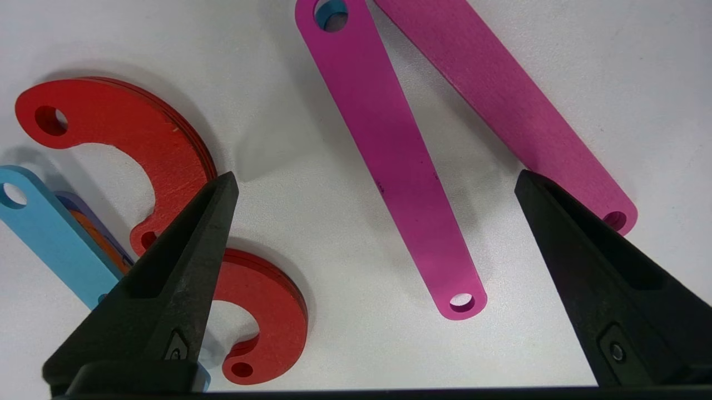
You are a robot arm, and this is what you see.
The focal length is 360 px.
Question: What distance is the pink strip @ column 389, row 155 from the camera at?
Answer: 115 millimeters

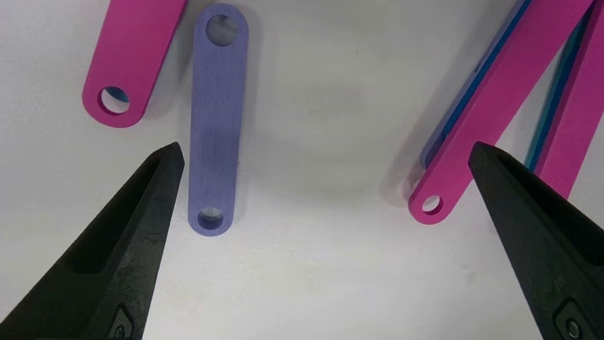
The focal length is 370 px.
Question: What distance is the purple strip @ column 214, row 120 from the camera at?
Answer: 134 millimeters

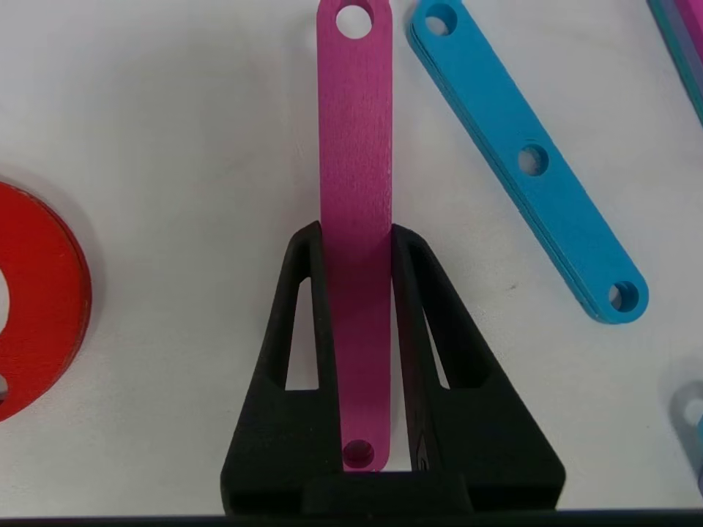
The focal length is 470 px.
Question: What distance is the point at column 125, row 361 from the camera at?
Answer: 131 millimeters

